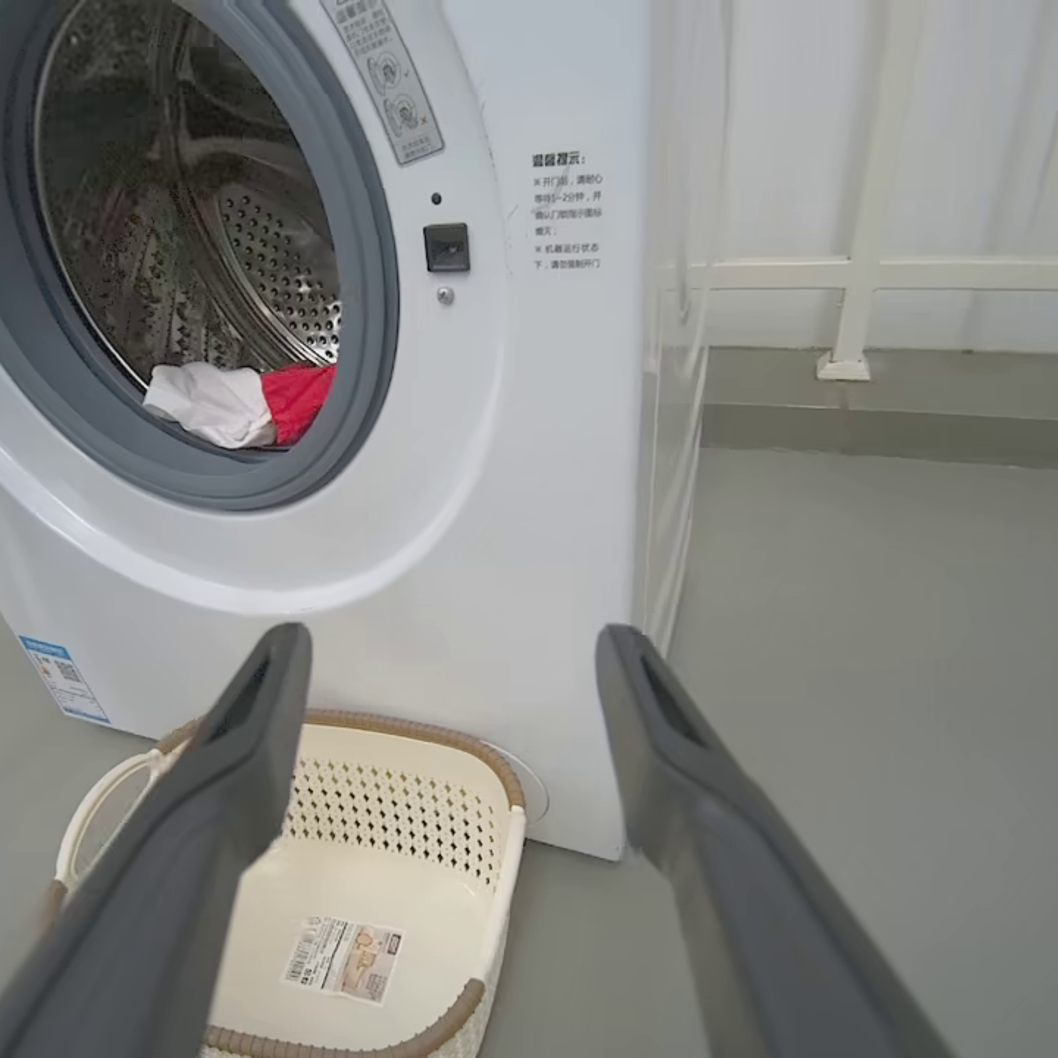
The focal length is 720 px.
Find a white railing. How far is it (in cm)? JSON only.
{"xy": [858, 274], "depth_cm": 109.8}
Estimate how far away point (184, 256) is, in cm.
78.3
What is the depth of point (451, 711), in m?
0.535
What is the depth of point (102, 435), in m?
0.539
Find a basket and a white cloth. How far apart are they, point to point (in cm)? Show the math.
Basket: at (368, 927), depth ≈ 57.6 cm
White cloth: at (212, 398), depth ≈ 56.8 cm
Difference in the image plane ≈ 44.1 cm
Depth difference = 57.6 - 56.8 = 0.8 cm
Straight-line distance = √(difference in the image plane² + depth difference²) = √(44.1² + 0.8²) = 44.1 cm
